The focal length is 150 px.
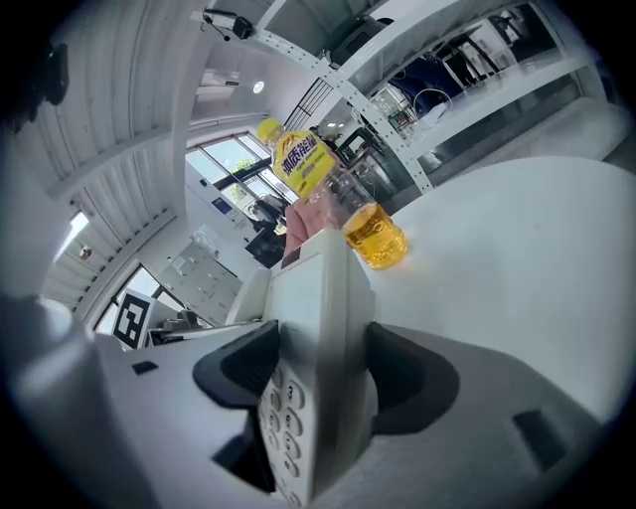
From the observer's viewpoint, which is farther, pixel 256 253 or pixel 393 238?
pixel 256 253

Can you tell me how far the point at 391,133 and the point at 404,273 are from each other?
20.53 inches

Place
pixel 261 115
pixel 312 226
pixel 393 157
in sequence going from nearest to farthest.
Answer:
pixel 312 226, pixel 393 157, pixel 261 115

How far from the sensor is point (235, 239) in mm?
3189

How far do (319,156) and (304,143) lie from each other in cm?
2.0

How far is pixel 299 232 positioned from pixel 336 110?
6.404 m

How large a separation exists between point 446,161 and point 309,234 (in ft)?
4.116

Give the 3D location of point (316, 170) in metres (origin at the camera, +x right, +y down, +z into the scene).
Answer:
(-0.003, -0.079, 0.138)

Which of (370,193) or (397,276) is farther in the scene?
(370,193)

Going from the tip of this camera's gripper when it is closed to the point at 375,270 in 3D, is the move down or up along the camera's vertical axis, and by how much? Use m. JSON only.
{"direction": "up", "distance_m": 0.025}

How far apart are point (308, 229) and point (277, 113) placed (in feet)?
24.016

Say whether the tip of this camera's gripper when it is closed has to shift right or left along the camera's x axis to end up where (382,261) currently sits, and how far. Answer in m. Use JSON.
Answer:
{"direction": "right", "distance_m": 0.085}

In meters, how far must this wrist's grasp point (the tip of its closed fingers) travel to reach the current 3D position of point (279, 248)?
3.701

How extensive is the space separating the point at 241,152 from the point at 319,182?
20.978ft

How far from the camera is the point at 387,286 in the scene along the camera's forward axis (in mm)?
164

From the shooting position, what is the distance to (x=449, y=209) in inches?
6.12

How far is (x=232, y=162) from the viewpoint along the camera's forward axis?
4.203 meters

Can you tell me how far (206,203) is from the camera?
118.33 inches

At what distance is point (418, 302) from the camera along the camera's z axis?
120 mm

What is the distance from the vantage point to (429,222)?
173 millimetres

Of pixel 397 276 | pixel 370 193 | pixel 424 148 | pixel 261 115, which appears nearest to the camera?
pixel 397 276

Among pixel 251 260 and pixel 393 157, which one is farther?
pixel 251 260

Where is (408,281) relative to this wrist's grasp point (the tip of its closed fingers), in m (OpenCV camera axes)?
(0.102, -0.019, 0.038)

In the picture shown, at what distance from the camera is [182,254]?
205.9 centimetres

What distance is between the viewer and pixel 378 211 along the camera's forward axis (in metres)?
0.166

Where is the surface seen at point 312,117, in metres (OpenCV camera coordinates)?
(-0.290, -5.558, 5.070)

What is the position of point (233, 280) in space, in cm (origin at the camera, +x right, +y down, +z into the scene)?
(-156.6, 55.5, 246.9)
